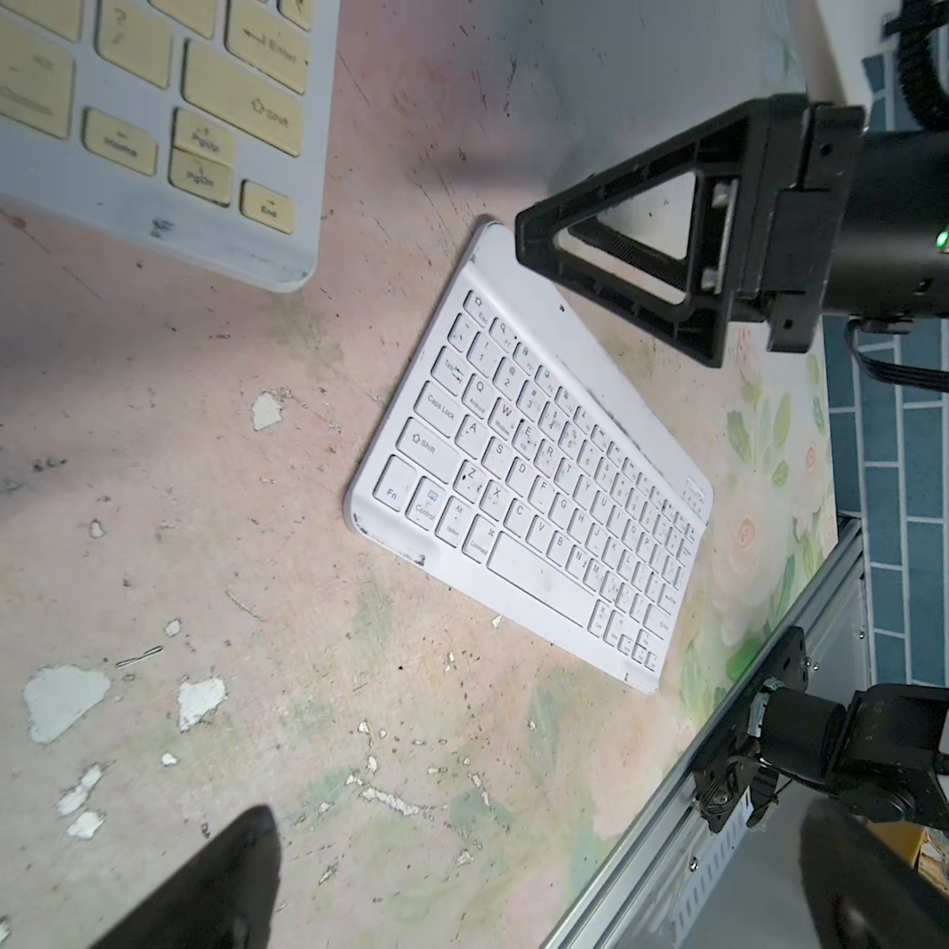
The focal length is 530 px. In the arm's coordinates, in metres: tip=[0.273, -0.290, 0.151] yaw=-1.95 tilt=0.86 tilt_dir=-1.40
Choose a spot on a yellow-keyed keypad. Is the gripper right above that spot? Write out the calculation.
Yellow-keyed keypad: at (27, 87)
Where the gripper would land: (278, 636)
Error right in the picture ≈ -0.059 m
Error up in the picture ≈ 0.132 m
Picture right, in the arm's axes = (cos(yaw), sin(yaw)) = (cos(-1.95), sin(-1.95)) = (-0.370, -0.929)
Picture up, in the arm's axes = (-sin(yaw), cos(yaw)) = (0.929, -0.370)
Move = error right · picture right + error up · picture up = -0.059 · (-0.370, -0.929) + 0.132 · (0.929, -0.370) = (0.144, 0.006) m
Goal = tip + move = (0.273, -0.290) + (0.144, 0.006) = (0.417, -0.284) m
Length of the move = √(0.144² + 0.006²) = 0.144 m
Lined up (within 0.02 m)? 0.144 ≥ 0.02, so no
